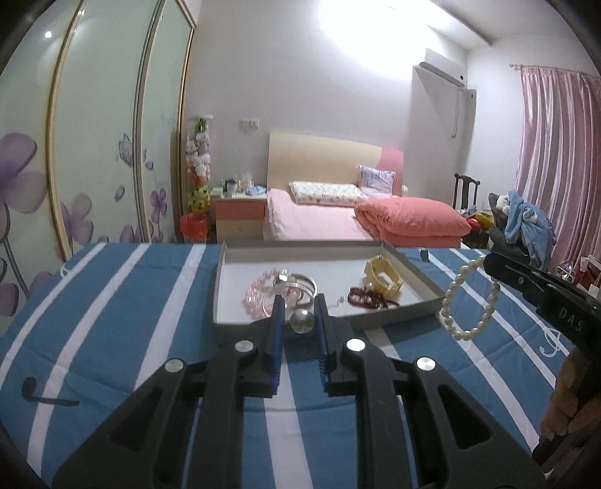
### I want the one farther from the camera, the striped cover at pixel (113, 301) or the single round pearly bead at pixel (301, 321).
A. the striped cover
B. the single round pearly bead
A

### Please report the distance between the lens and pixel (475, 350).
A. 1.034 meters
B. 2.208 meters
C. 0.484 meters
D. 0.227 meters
D

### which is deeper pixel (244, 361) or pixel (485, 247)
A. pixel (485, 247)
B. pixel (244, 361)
A

